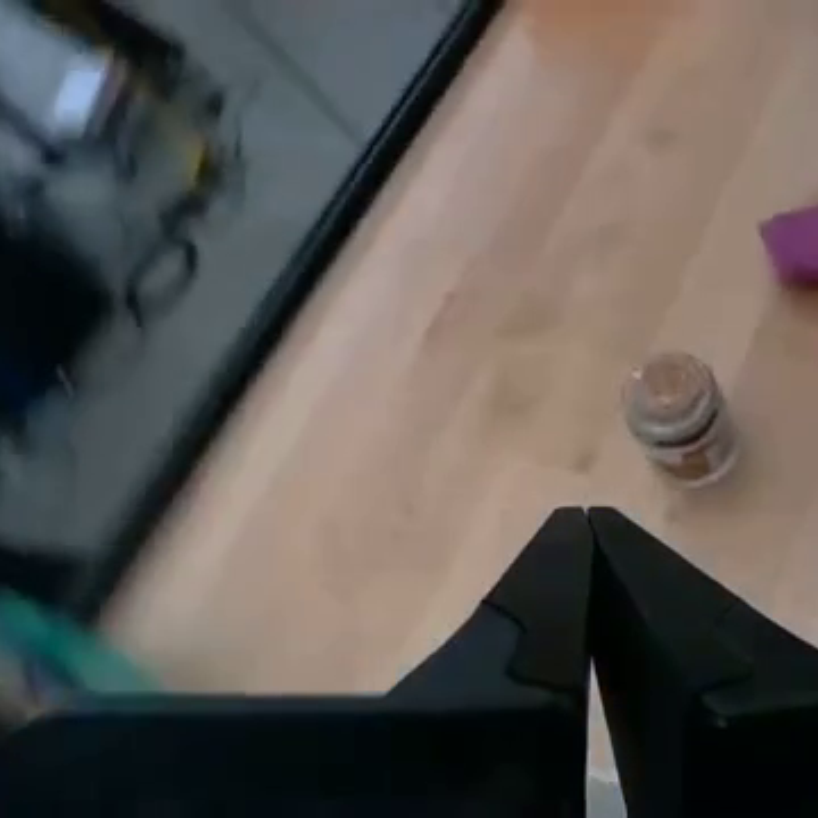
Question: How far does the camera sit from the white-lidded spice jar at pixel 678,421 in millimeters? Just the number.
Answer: 288

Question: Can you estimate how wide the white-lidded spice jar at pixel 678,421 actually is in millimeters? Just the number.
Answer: 37

